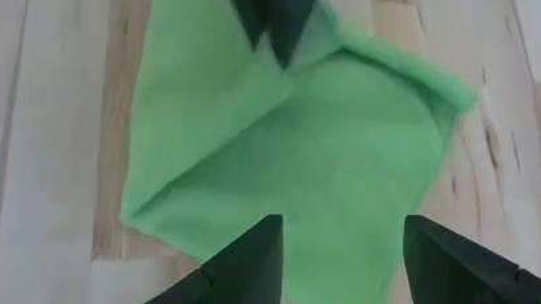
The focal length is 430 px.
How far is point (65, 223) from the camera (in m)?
0.221
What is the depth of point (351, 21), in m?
0.304
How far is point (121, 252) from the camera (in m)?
0.224
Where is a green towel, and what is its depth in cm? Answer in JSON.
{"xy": [311, 141], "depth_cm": 26.2}
